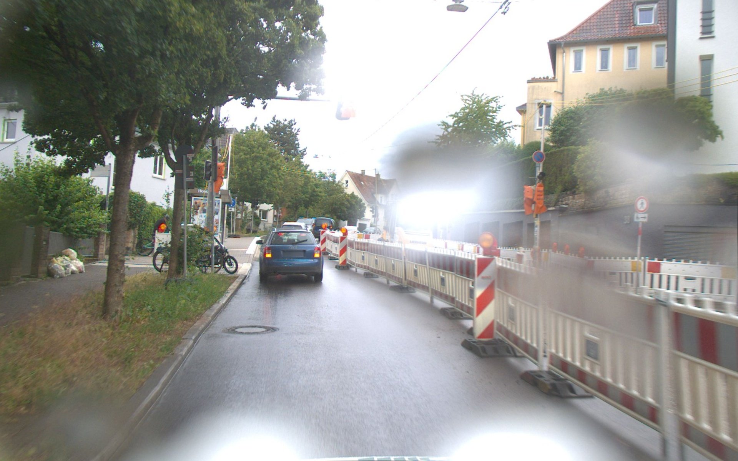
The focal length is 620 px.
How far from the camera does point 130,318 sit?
28.2 ft

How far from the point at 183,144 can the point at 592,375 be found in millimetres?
12032

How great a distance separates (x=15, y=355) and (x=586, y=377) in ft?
17.0

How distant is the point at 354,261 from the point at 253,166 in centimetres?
3161

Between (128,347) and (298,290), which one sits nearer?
(128,347)

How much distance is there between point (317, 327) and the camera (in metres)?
9.49

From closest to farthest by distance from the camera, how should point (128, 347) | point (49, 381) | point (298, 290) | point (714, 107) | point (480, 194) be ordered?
point (49, 381)
point (128, 347)
point (298, 290)
point (714, 107)
point (480, 194)

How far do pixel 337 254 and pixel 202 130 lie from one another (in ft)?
40.0

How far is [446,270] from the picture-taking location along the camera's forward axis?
1167 centimetres

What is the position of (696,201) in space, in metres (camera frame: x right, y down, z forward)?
(9.23, -0.69, 17.83)

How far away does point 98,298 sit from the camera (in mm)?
10393

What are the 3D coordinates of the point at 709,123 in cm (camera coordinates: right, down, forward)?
(991, -290, 1838)

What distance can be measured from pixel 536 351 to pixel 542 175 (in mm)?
15618

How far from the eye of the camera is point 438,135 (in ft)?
202

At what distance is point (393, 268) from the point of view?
54.1ft

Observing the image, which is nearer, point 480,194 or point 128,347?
point 128,347

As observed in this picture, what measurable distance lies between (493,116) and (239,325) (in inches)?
2127

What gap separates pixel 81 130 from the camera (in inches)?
595

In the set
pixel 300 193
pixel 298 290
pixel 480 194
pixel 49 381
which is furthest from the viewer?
pixel 300 193

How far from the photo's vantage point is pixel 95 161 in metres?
15.3

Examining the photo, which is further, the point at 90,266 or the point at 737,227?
the point at 90,266

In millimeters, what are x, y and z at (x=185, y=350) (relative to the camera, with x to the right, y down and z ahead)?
(-2208, 1375, 7211)

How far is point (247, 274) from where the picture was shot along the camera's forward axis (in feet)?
61.3
